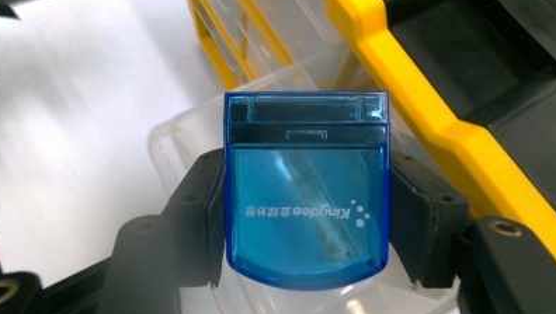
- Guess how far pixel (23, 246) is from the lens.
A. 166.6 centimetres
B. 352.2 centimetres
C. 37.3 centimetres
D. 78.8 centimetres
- C.
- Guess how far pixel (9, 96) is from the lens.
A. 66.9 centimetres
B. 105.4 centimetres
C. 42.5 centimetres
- C.
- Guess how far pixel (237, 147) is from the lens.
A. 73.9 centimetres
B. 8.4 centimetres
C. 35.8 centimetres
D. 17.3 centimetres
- B.
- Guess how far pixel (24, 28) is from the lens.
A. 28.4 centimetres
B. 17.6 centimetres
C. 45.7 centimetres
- C.
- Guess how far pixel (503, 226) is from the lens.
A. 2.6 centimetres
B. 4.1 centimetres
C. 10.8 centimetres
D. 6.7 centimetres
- D.
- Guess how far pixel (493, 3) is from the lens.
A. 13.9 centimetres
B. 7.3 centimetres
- A.
